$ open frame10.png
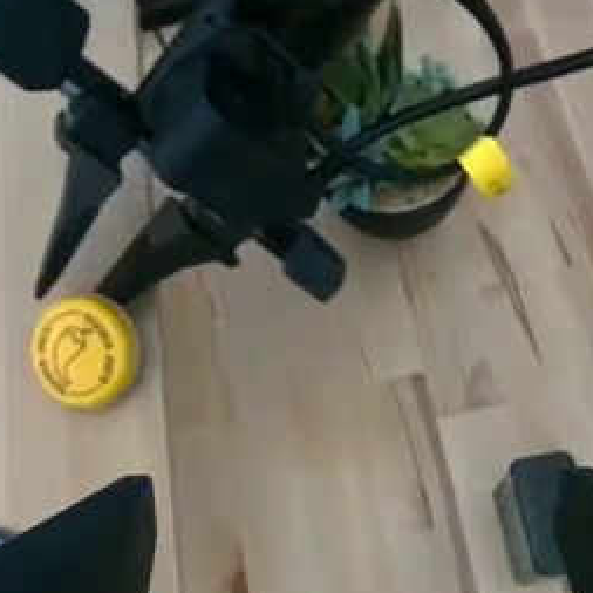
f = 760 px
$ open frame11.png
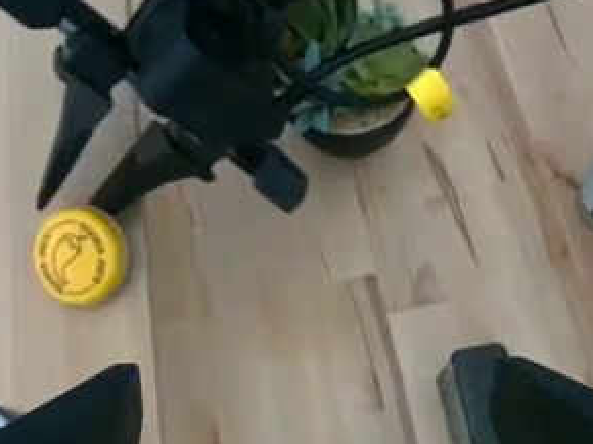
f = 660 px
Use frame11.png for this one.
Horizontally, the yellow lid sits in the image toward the left.
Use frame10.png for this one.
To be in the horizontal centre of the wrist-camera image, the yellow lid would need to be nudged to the right.
